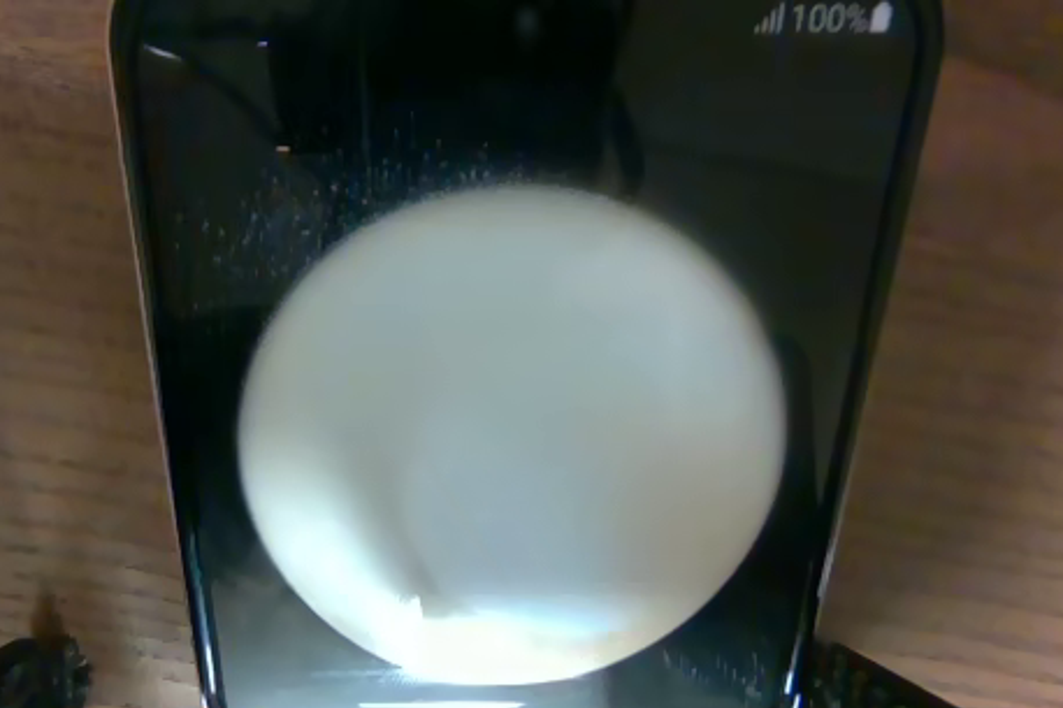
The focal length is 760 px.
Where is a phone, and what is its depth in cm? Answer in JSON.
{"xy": [729, 112], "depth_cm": 7.0}
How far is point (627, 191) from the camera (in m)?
0.07
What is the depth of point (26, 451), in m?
0.09
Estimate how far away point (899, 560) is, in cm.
9.0
